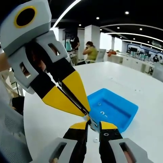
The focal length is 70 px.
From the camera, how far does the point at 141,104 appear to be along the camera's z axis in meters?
0.244

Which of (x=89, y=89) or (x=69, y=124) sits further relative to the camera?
(x=89, y=89)

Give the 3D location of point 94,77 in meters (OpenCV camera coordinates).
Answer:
(0.092, -0.026, 0.518)

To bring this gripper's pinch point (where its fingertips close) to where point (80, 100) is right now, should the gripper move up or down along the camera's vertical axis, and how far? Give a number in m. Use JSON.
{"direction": "up", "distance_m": 0.051}

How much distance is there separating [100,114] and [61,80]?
0.552 ft

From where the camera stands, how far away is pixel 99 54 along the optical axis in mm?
1769

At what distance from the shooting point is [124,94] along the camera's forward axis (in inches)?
12.90

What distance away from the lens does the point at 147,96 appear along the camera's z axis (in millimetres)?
284

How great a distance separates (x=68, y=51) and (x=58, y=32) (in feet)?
9.359

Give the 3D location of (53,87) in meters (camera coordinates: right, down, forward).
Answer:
(-0.028, 0.006, 0.067)

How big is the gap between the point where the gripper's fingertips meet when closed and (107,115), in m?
0.133

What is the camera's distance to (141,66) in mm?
1752

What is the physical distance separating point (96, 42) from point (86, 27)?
1.114 meters

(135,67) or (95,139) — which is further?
(135,67)

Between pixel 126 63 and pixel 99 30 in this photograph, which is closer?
pixel 126 63

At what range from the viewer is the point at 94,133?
0.170 meters

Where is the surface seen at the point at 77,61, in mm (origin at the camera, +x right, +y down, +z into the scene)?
(-163, -690, 2490)

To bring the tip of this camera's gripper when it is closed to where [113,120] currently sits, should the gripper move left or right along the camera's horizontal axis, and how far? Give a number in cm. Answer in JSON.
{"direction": "right", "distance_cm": 8.2}

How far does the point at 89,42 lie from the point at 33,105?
196.8 centimetres

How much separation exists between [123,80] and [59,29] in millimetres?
4483

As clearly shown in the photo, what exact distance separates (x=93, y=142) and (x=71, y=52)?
2.348 metres

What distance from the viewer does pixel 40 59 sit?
94 mm

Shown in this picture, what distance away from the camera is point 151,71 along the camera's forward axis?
2.724 m

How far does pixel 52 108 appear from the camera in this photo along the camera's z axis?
27.0 cm

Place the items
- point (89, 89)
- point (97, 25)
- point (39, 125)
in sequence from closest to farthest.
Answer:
point (39, 125) < point (89, 89) < point (97, 25)

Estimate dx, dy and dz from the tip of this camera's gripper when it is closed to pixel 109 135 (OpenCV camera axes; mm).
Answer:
(4, -14, -63)

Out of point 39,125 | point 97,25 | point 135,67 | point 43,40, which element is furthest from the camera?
point 97,25
